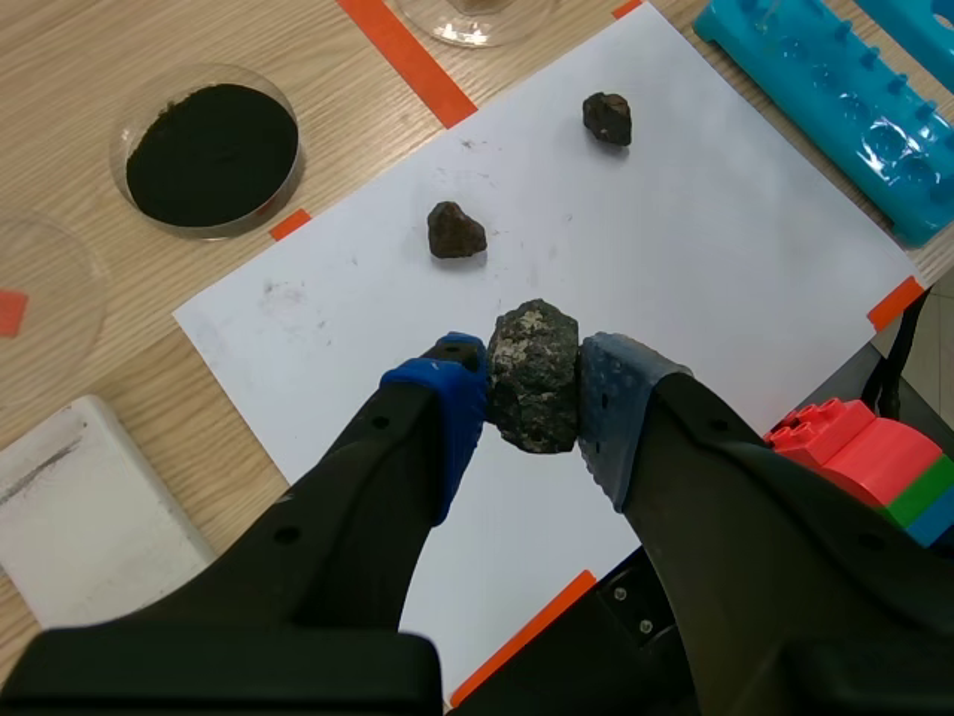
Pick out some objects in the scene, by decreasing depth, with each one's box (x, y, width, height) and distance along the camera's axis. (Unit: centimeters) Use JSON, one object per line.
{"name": "orange tape strip", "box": [338, 0, 139, 128], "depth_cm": 30.8}
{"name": "white paper sheet", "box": [176, 4, 739, 688], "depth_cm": 29.2}
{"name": "blue toy block", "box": [695, 0, 259, 246], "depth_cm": 29.0}
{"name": "orange tape strip", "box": [868, 276, 56, 57], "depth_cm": 28.5}
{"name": "small brown rock", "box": [583, 92, 49, 54], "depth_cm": 28.4}
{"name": "petri dish", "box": [109, 64, 195, 176], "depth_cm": 28.3}
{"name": "black powder", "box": [127, 84, 171, 143], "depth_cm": 28.3}
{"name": "orange tape strip", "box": [270, 209, 42, 33], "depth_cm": 28.0}
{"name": "white ceramic tile", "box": [872, 294, 82, 116], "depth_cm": 27.7}
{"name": "petri dish", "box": [0, 213, 107, 200], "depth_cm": 26.5}
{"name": "small brown rock", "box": [428, 201, 59, 57], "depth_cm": 26.4}
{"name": "orange tape strip", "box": [0, 289, 28, 50], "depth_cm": 26.3}
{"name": "orange tape strip", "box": [450, 571, 148, 138], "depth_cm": 24.6}
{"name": "red toy block", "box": [766, 400, 176, 109], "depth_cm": 21.9}

